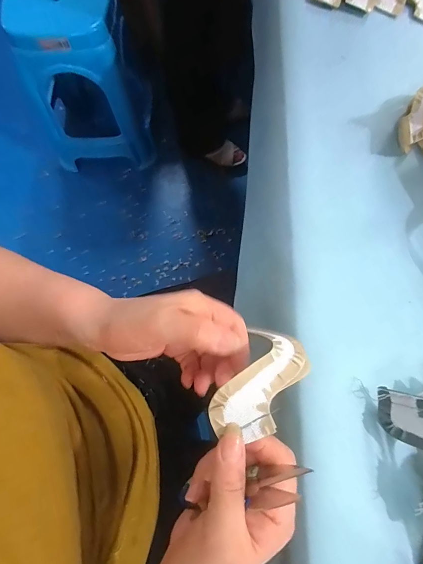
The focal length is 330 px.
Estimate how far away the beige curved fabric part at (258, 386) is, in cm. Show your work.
Edges: (274, 332), (218, 438)
Real size ≈ 8.1 cm
Size in the image = √((274 − 218)² + (438 − 332)²) = 120 px
Depth = focal length × real size / size in the image = 330 × 8.1 / 120 = 22.3 cm
